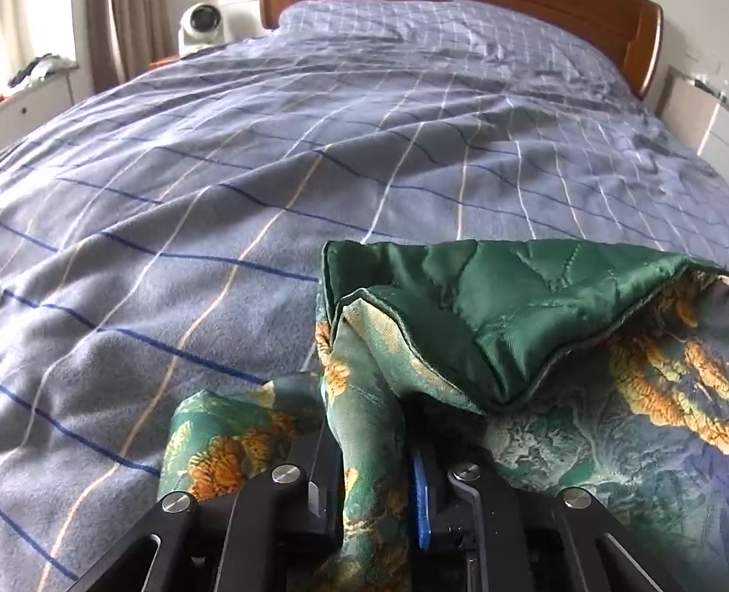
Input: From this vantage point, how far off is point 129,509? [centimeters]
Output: Estimated at 8.6cm.
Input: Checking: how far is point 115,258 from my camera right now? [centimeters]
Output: The depth is 16.0cm.
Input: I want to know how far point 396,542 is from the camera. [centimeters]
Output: Roughly 6.7cm from the viewpoint.
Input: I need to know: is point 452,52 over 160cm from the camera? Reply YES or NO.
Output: NO.
